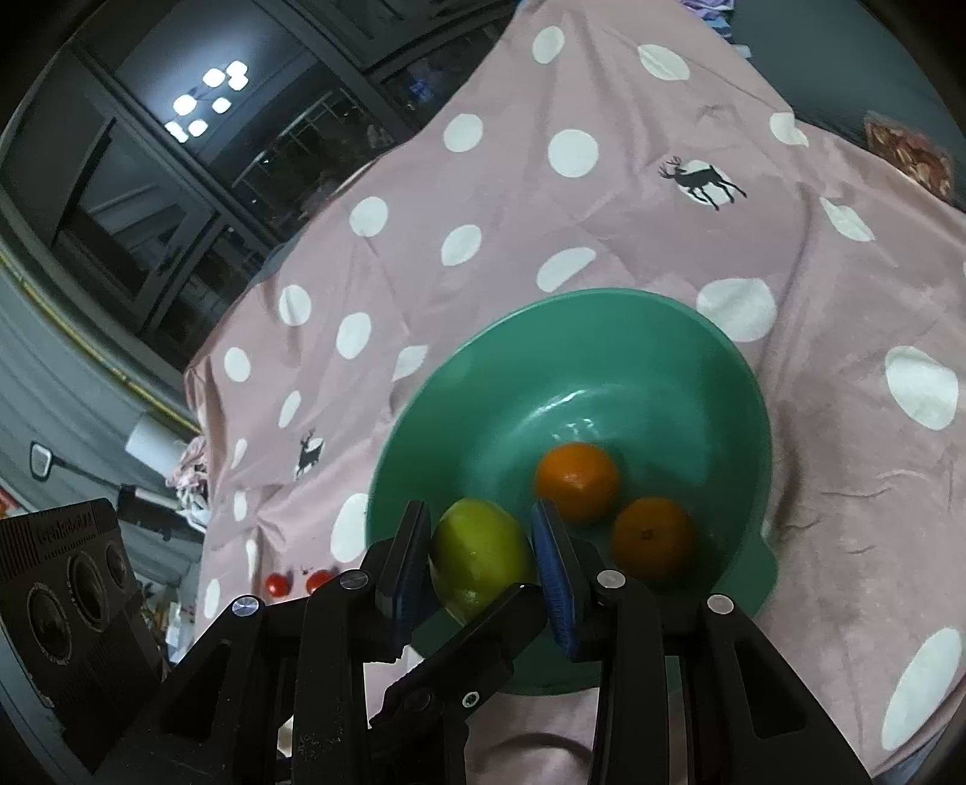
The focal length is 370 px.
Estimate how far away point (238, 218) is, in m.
0.882
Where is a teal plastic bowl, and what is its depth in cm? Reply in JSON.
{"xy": [628, 372], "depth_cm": 21.8}
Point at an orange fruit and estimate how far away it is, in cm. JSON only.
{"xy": [578, 475], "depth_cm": 18.1}
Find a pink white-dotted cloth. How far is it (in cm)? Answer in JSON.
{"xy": [611, 148], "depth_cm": 34.6}
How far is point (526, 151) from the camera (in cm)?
40.5
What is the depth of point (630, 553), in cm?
15.0
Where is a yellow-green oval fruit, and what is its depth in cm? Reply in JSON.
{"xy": [481, 552], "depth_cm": 10.4}
